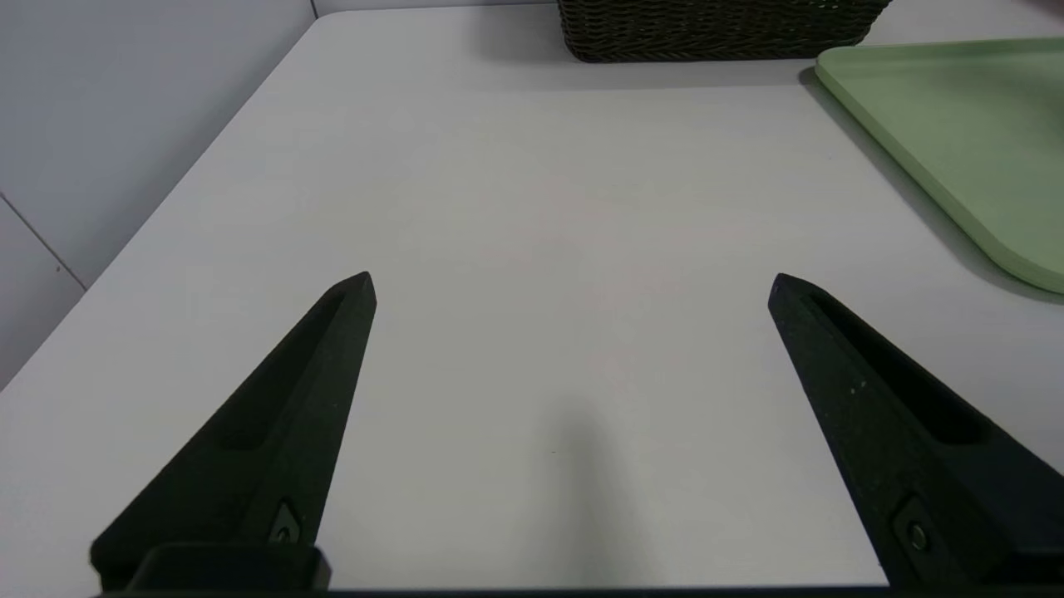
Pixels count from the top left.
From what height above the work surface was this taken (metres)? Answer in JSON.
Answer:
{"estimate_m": 0.176}
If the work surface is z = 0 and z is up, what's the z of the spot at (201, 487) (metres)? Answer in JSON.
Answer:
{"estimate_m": 0.113}
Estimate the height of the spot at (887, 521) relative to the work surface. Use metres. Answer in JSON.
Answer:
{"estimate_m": 0.090}
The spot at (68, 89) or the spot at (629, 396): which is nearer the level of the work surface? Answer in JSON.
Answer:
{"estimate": "spot at (629, 396)"}
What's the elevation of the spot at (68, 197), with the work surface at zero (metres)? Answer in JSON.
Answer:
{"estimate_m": 0.025}
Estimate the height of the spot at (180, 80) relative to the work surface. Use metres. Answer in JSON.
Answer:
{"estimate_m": 0.034}
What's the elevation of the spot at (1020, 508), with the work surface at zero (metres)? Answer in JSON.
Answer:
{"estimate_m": 0.109}
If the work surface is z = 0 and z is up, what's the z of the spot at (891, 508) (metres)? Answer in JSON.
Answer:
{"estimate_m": 0.092}
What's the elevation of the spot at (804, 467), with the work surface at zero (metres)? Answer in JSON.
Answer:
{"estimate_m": 0.000}
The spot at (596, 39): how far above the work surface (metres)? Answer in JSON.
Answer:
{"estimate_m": 0.020}
